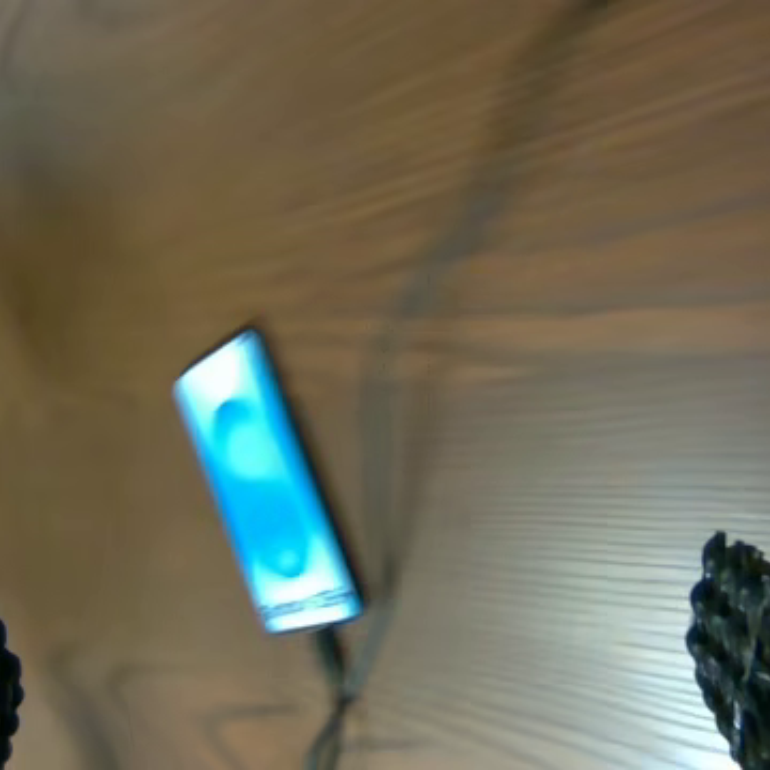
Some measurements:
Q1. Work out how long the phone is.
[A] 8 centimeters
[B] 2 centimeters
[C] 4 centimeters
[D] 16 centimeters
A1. [D]

